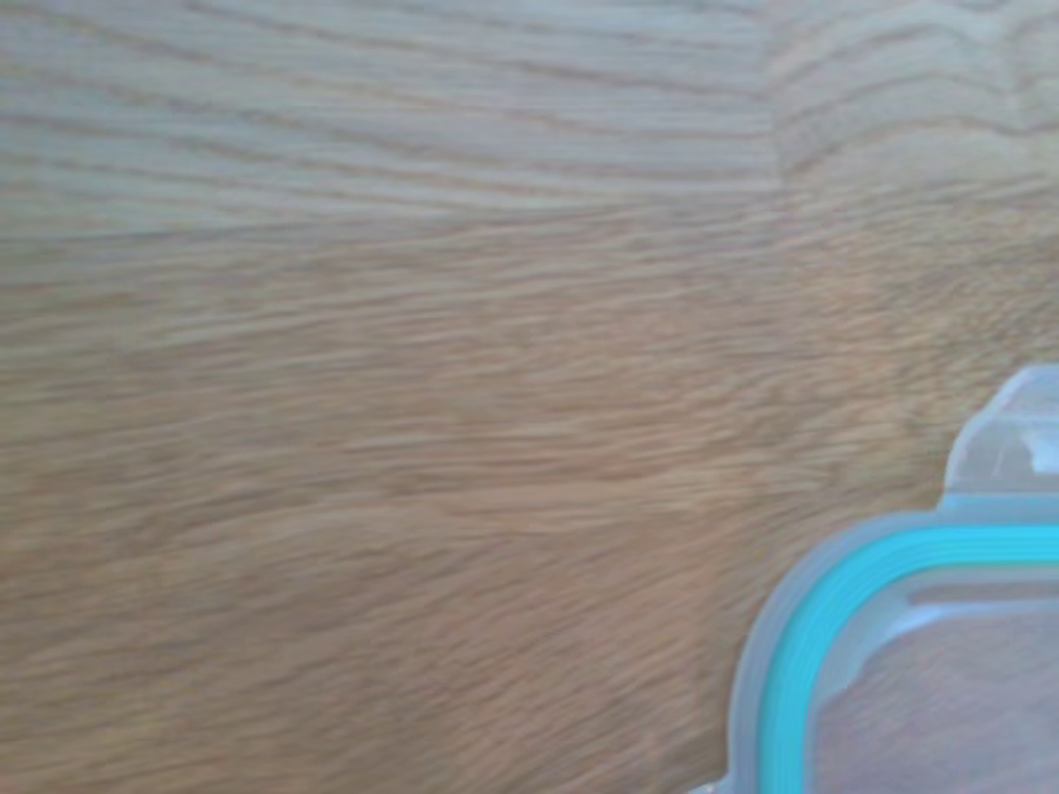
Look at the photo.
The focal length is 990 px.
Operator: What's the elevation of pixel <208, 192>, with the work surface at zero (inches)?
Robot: Approximately 0.0 inches.
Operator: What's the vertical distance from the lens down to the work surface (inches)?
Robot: Approximately 5.7 inches.
